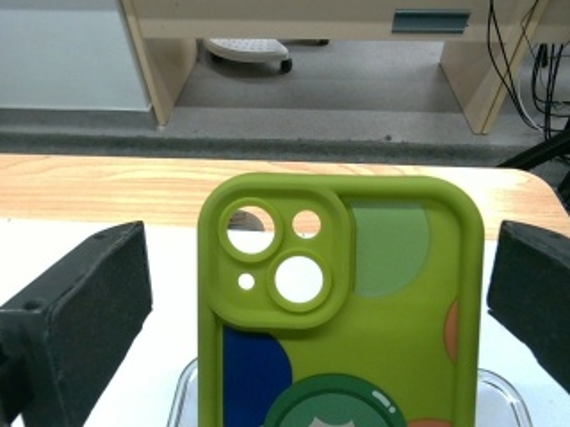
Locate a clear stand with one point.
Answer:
(499, 394)

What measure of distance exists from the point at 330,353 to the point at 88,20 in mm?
1389

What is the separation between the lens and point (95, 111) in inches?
58.55

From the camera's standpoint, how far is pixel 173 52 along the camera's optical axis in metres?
1.52

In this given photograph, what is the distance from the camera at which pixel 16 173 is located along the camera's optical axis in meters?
0.33

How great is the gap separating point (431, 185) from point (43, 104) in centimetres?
164.8

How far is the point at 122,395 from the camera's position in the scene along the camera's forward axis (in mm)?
181

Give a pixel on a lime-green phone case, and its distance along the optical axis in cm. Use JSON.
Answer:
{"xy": [337, 321], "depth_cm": 9.8}

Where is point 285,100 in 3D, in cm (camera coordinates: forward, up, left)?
(158.7, 46.5, -0.4)

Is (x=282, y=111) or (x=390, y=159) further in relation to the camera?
(x=282, y=111)

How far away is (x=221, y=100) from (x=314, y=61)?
529 millimetres

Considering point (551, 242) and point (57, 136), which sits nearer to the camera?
point (551, 242)

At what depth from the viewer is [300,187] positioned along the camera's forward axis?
0.10 metres

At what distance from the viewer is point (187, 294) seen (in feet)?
0.72

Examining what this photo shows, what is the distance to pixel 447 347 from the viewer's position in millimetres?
95

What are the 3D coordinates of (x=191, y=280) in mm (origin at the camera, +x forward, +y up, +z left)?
(226, -39, 54)

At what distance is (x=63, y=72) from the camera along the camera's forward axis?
1308 mm

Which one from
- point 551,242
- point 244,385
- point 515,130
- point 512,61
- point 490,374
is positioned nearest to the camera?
point 551,242

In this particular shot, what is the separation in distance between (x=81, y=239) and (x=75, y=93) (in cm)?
135.0
